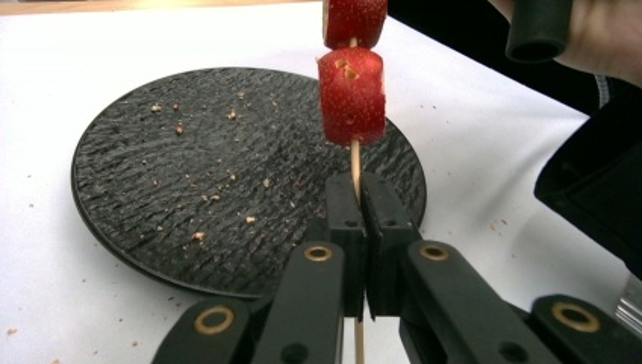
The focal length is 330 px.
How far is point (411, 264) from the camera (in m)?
0.068
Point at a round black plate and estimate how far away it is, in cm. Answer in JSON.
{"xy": [226, 178], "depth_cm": 20.0}
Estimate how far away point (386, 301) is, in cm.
7.8
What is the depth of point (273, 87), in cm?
27.4
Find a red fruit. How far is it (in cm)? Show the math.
Pixel: (350, 65)
Endpoints: (348, 49), (355, 139)
Size in the image = √((355 − 348)² + (139 − 49)²) = 90 px
True size ≈ 2.5 cm
Depth = focal length × true size / size in the image = 330 × 2.5 / 90 = 9.2 cm
